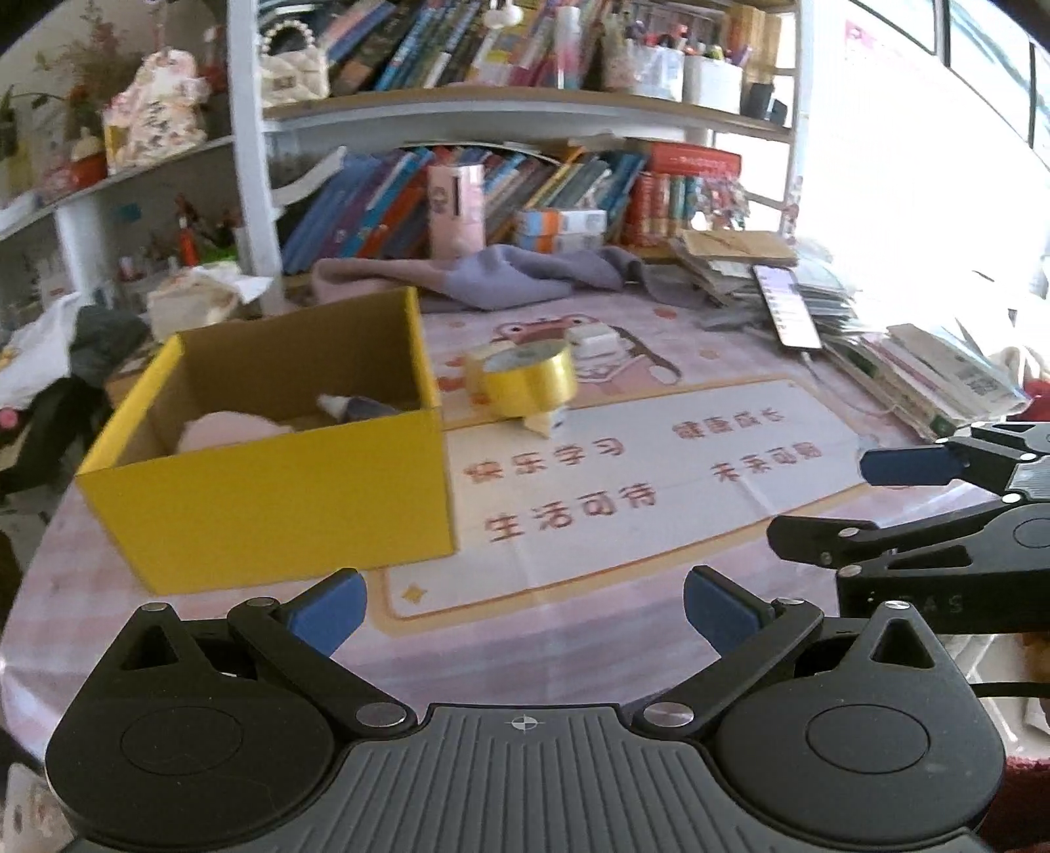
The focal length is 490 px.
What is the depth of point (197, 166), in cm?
68.1
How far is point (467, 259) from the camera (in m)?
0.637
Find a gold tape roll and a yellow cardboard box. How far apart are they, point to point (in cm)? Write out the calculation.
Gold tape roll: at (526, 380), depth ≈ 41.0 cm
Yellow cardboard box: at (315, 502), depth ≈ 26.1 cm
Offset across the image ≈ 15.0 cm
Depth offset = 41.0 - 26.1 = 14.9 cm
Distance = sqrt(offset across the image^2 + depth offset^2) = sqrt(15.0^2 + 14.9^2) = 21.1 cm
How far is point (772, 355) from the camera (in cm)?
58.4
